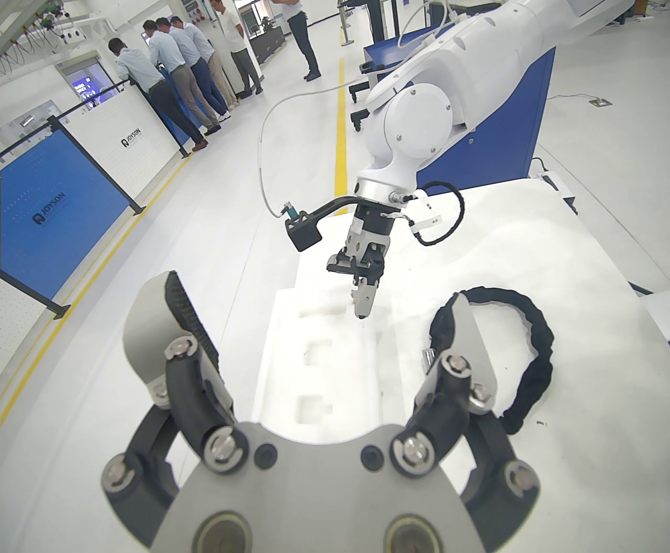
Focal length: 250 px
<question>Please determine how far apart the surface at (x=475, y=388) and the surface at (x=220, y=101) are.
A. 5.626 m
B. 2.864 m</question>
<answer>A</answer>
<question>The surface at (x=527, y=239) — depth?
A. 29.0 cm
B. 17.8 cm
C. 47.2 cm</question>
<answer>C</answer>
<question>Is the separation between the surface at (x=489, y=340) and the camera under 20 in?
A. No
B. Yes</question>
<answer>B</answer>
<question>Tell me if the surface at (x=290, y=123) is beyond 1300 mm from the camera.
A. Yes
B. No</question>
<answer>A</answer>
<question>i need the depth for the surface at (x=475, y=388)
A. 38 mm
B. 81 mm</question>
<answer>B</answer>
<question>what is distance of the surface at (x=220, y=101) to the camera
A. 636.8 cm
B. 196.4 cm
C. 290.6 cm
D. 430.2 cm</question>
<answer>D</answer>
